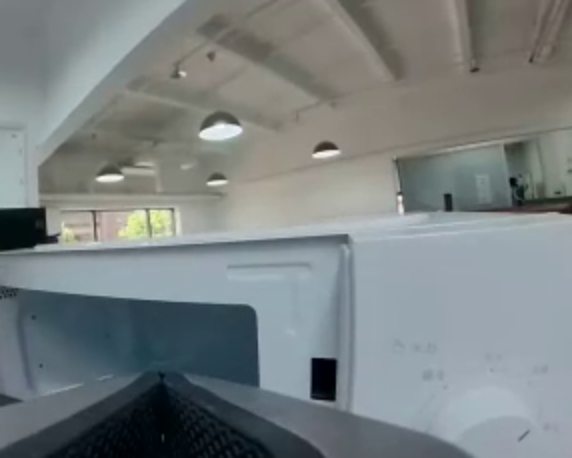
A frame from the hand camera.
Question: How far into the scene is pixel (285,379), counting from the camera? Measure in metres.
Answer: roughly 0.15 m

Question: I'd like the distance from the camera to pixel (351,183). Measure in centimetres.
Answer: roughly 532 cm

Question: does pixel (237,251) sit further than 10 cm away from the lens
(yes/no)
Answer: yes

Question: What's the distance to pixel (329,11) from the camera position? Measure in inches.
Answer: roughly 130 in

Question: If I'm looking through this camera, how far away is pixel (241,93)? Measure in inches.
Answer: roughly 177 in

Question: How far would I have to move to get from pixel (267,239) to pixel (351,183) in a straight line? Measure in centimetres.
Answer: roughly 535 cm

